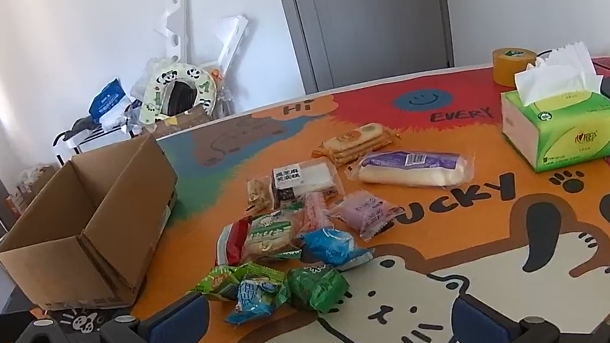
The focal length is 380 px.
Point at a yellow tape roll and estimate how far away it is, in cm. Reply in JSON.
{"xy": [508, 60], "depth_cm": 54.3}
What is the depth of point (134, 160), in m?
0.387
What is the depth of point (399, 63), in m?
2.010
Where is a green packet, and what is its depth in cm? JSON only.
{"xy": [318, 286], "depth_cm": 27.9}
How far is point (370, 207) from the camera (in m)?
0.350
